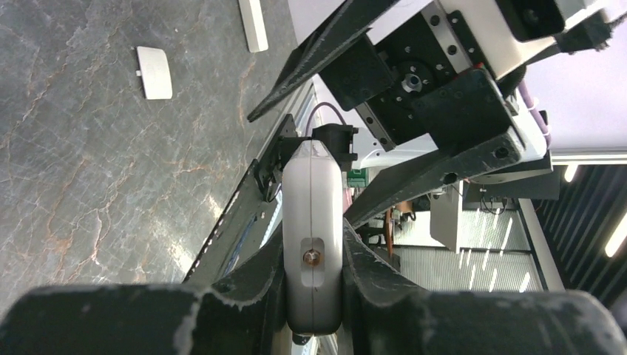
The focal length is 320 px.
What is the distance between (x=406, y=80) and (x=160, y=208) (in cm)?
26.6

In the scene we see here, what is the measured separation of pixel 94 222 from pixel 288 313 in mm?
241

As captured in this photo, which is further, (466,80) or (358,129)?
(358,129)

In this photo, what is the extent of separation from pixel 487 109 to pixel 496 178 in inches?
15.40

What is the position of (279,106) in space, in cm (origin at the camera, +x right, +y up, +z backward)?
(-7.7, 14.2, -62.7)

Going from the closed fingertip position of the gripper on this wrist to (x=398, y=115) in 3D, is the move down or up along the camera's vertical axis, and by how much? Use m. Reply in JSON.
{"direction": "up", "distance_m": 0.066}

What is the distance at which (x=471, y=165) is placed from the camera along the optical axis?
0.647 feet

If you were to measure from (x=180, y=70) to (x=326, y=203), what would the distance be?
338 millimetres

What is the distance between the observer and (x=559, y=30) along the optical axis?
0.150 meters

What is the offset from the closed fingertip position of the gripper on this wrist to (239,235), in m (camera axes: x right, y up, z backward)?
(-0.116, -0.067, -0.328)

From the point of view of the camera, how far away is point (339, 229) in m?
0.088

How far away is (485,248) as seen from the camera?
4240mm

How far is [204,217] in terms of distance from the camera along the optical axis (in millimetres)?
398

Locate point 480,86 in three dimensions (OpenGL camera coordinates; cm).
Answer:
(9.5, 5.4, -18.6)

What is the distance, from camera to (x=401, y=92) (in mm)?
229

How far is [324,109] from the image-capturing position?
34.90 inches

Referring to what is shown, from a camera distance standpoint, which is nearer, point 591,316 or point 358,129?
point 591,316

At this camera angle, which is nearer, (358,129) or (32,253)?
(32,253)

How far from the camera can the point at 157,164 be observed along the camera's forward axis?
1.067 feet

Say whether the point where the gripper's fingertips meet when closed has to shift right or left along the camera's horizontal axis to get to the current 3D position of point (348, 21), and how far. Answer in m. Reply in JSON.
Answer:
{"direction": "right", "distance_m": 0.019}

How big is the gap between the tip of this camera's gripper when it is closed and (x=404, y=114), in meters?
0.130

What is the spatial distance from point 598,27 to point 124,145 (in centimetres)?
34.0

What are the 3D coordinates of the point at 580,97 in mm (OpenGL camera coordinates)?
(589, 181, -710)

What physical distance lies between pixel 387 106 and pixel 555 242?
15.440 feet

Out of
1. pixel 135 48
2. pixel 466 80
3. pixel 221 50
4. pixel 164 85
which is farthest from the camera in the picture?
pixel 221 50

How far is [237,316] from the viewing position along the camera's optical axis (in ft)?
0.157

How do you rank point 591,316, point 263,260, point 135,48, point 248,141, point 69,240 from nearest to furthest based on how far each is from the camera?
point 591,316
point 263,260
point 69,240
point 135,48
point 248,141
